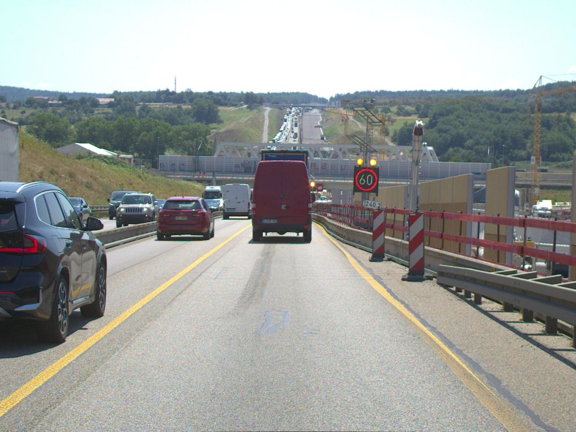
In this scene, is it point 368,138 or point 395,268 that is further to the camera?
point 368,138

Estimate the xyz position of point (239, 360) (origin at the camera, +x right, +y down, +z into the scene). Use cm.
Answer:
(-44, 131, 1126)

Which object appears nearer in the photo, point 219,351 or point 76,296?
point 219,351

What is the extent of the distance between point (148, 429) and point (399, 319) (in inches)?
296

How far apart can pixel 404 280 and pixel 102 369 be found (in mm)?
11685

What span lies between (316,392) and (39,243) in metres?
3.29

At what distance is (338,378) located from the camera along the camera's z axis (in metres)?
10.2

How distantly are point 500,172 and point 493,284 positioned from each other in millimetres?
32382

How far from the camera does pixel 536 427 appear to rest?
8102 mm

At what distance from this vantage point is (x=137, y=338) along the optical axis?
12.8 meters

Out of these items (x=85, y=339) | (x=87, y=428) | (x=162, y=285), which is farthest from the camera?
(x=162, y=285)

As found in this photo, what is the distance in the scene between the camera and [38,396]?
915 cm

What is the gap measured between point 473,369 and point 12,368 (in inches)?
157

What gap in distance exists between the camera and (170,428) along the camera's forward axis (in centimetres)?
811

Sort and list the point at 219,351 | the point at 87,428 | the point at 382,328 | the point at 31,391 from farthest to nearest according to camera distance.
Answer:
the point at 382,328
the point at 219,351
the point at 31,391
the point at 87,428

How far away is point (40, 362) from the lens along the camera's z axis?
11.0 meters

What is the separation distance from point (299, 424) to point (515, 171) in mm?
37551

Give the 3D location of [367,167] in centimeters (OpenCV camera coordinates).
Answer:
(430, -265, 6713)

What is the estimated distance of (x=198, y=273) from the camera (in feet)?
76.2

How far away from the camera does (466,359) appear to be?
11.5m

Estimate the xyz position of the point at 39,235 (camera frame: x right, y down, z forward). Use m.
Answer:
(-2.26, 0.18, 11.24)

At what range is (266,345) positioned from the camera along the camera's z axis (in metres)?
12.3

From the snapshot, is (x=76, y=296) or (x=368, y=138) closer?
(x=76, y=296)
